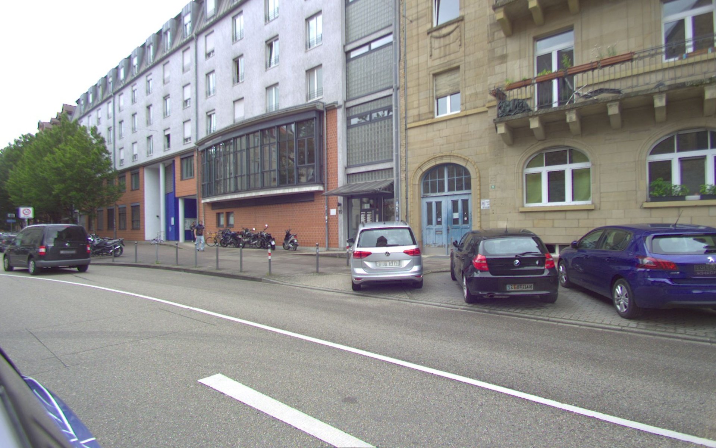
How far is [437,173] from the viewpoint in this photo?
15340 millimetres

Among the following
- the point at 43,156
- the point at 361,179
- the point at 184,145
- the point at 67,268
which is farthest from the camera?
the point at 43,156

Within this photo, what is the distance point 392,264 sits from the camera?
8.48 m

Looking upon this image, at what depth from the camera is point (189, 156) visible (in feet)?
95.1

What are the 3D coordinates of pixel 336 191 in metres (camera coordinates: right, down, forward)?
(-0.76, -1.46, 17.66)

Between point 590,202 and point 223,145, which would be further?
point 223,145

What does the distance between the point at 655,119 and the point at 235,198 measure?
65.9 ft

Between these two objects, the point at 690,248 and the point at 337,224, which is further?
the point at 337,224

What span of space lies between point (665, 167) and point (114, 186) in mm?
45378

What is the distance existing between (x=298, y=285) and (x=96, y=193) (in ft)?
103

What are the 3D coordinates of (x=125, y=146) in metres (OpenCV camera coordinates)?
(-23.13, -7.59, 37.94)

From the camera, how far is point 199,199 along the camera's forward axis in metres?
27.9

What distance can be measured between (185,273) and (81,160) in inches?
963

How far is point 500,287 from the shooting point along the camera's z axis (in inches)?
265

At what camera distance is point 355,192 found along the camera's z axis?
15.9 meters

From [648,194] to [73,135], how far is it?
4690cm

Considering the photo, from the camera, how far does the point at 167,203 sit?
33.2m

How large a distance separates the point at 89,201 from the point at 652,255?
38.0 metres

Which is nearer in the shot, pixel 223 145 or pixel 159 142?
pixel 223 145

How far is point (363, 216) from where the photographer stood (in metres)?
17.8

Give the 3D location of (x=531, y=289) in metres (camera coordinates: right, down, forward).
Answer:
(3.20, 1.16, 6.64)

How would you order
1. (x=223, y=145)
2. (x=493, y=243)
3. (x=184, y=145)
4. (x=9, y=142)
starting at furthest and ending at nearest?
(x=9, y=142), (x=184, y=145), (x=223, y=145), (x=493, y=243)

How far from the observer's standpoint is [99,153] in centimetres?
3318
